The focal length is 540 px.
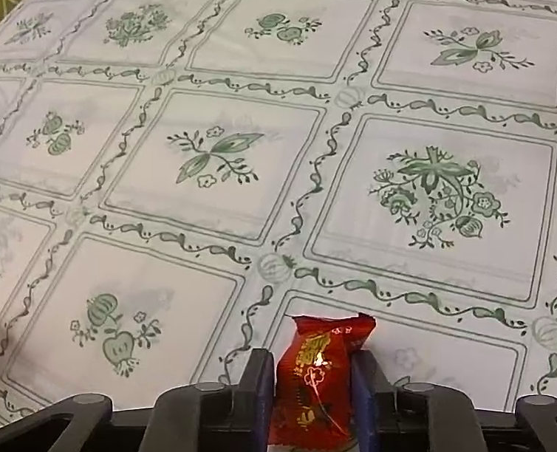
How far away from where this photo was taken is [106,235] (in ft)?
0.750

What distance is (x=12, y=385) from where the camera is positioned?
197 millimetres

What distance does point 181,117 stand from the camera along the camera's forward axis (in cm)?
25.9

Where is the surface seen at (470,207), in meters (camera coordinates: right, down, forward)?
(0.069, -0.007, 0.192)

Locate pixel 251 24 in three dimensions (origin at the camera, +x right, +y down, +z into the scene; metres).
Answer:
(-0.015, -0.109, 0.287)

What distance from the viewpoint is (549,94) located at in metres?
0.211

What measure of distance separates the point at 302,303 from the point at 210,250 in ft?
0.145

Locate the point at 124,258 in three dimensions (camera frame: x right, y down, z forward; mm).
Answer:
(-62, 13, 218)

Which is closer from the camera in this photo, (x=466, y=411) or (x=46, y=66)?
(x=466, y=411)

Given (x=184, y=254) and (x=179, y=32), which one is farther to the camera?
(x=179, y=32)

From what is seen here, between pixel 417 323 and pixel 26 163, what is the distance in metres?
0.214

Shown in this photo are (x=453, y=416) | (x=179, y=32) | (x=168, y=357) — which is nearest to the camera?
(x=453, y=416)

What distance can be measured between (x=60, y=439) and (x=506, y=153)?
0.185 metres

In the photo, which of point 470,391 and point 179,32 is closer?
point 470,391

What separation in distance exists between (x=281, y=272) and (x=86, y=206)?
0.337ft

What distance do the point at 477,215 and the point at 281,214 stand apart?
0.074 metres

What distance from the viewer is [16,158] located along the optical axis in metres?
0.277

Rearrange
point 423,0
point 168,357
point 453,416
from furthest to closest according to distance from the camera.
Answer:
point 423,0, point 168,357, point 453,416

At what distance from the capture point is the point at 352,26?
0.265m

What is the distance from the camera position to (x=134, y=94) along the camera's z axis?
0.913 ft

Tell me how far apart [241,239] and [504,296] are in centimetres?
9.8

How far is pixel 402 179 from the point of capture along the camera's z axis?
0.207 metres

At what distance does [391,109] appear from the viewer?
0.750 ft
